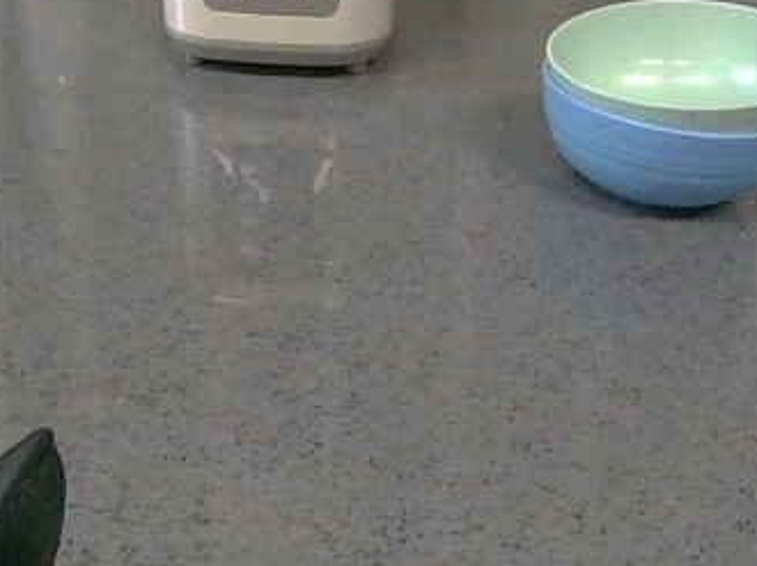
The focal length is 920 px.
the blue bowl located at <654, 166> approach depth from the fingertips (mm) ... 311
the blue bowl located at <654, 166> left/right of gripper ... right
